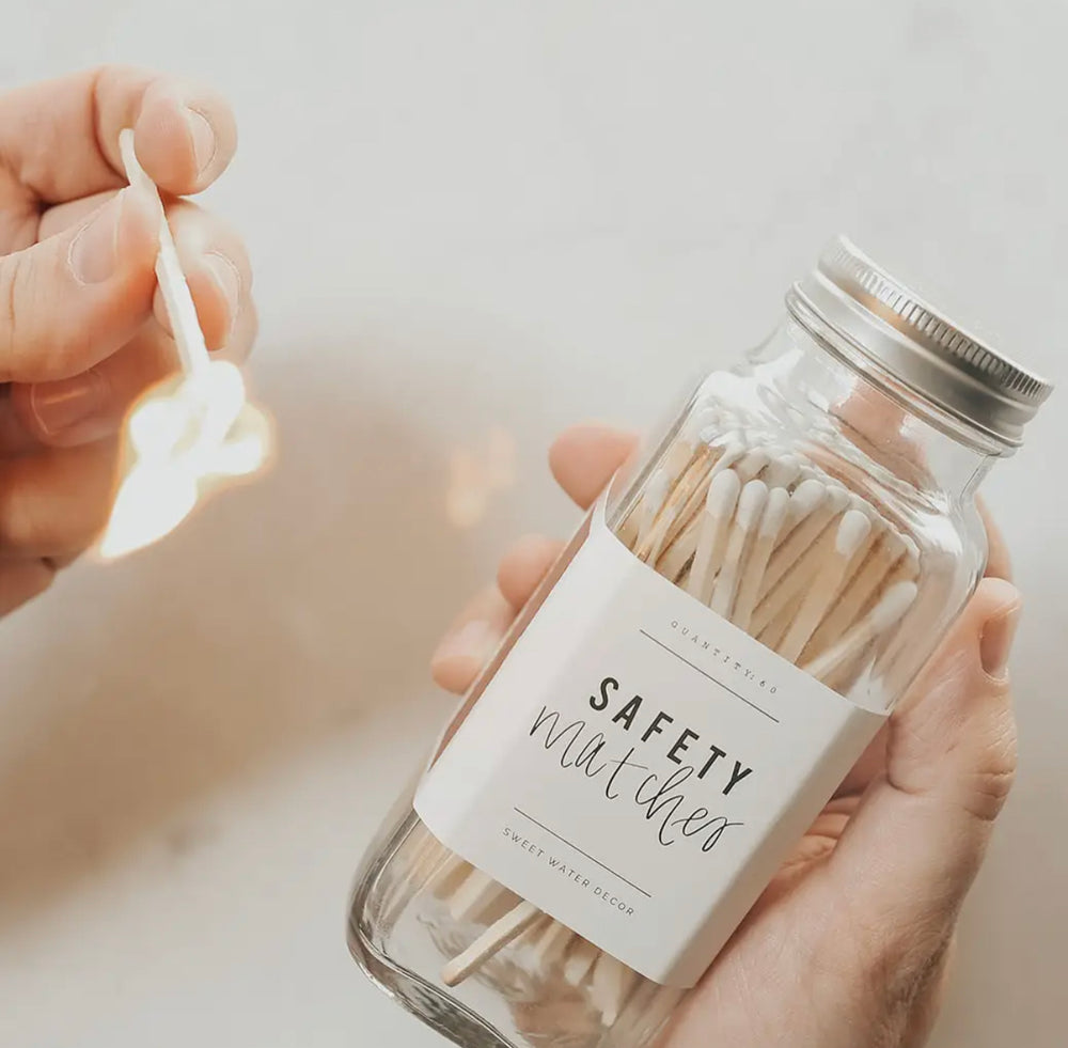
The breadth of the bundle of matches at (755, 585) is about five centimetres.
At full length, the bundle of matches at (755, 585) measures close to ten centimetres.
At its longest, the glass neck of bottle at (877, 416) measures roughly four centimetres.
